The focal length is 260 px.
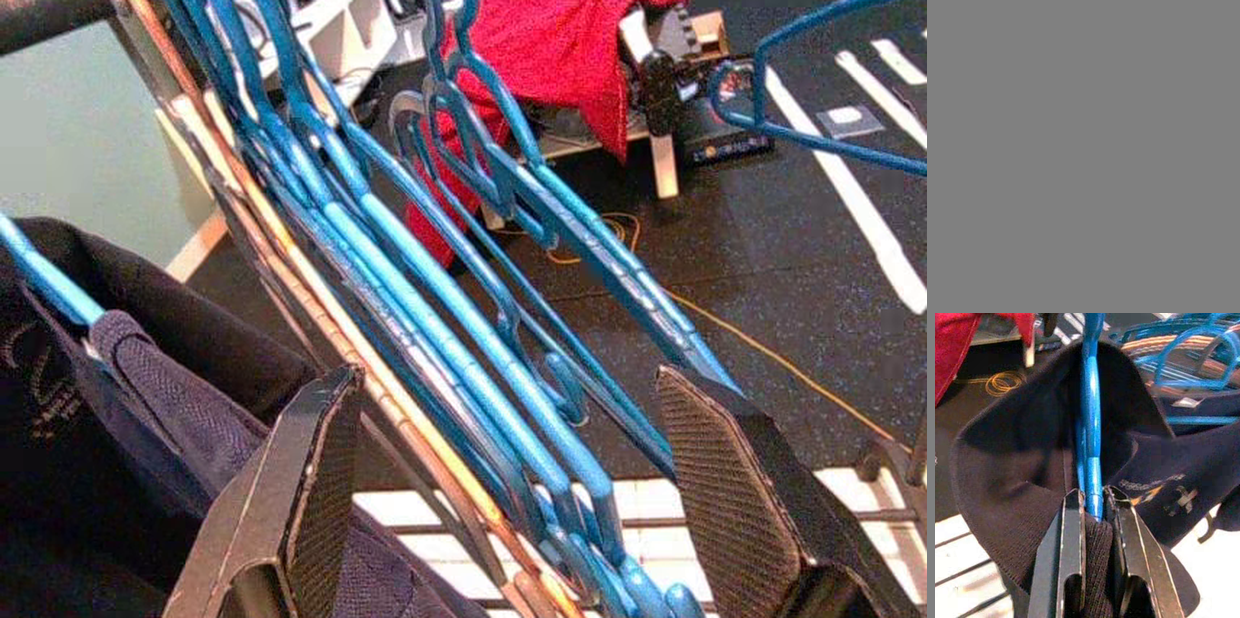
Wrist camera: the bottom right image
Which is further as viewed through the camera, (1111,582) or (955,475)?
(955,475)

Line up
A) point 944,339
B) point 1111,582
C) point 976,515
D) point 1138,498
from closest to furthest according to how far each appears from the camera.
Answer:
point 1111,582
point 976,515
point 1138,498
point 944,339

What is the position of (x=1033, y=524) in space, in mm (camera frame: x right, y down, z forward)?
(-23, 25, 108)

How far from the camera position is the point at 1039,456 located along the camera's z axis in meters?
0.14

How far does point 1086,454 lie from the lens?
0.385ft

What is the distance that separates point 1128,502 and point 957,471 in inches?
3.37

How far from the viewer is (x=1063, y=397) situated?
13.5 cm

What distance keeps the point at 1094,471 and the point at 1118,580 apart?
0.159 ft

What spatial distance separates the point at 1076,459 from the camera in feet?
0.54

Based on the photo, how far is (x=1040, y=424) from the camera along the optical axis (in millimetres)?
135

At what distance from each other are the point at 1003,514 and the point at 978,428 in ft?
0.15

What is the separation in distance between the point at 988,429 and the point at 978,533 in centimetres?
4.7

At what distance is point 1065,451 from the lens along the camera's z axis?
154 millimetres

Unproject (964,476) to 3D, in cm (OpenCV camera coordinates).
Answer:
(-5.9, 0.5, 12.0)

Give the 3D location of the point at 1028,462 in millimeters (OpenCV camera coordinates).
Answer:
(-32, -2, 140)

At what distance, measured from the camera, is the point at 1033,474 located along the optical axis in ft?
0.47

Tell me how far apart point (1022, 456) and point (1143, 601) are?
0.305ft

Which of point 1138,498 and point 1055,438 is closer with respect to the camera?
point 1055,438

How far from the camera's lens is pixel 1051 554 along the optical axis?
0.237ft

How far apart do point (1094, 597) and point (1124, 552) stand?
15 mm

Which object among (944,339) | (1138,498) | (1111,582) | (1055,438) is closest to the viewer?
(1111,582)

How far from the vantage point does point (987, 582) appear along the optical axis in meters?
0.80

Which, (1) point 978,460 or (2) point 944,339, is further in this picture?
(2) point 944,339
